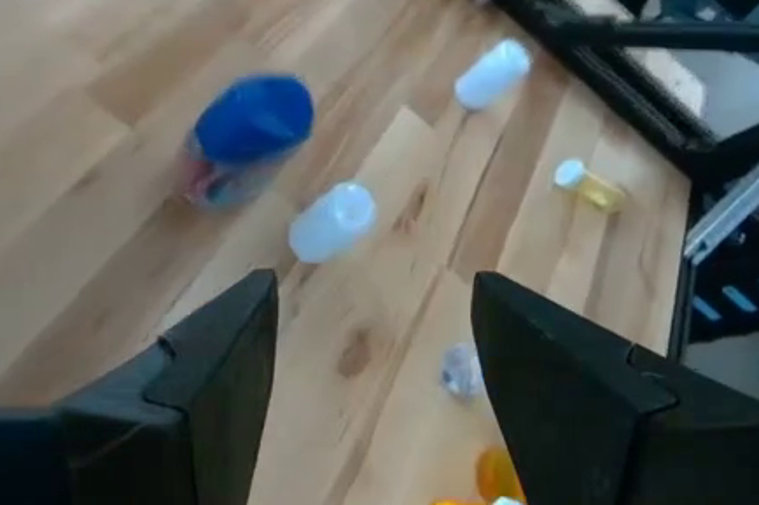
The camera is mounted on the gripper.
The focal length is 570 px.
<question>Is the small white bottle @ column 336, row 221 skinnier than 2 centimeters?</question>
<answer>No.</answer>
<question>Does the blue bottle @ column 254, row 124 have to shift right or left so it's in the horizontal middle of the photo?</question>
<answer>Right.</answer>
<question>in the photo, does the small white bottle @ column 336, row 221 have to go down or up to get to the blue bottle @ column 254, row 124?</question>
<answer>Up.</answer>
